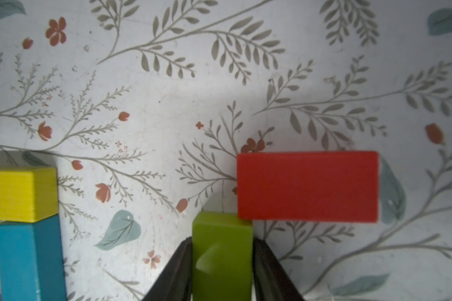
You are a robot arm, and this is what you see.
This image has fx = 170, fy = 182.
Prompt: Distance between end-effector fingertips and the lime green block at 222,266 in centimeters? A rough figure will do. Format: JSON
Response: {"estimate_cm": 1}

